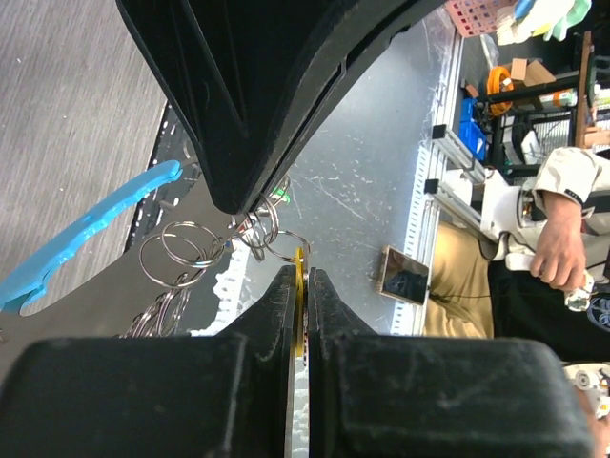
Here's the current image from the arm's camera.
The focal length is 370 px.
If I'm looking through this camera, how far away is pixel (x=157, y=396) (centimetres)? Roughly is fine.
3cm
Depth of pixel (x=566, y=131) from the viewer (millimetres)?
3287mm
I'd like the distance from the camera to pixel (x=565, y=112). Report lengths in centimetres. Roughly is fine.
329cm
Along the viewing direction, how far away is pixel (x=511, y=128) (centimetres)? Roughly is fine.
339cm
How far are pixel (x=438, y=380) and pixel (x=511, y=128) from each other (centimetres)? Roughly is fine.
396cm
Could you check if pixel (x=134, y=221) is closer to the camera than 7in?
no
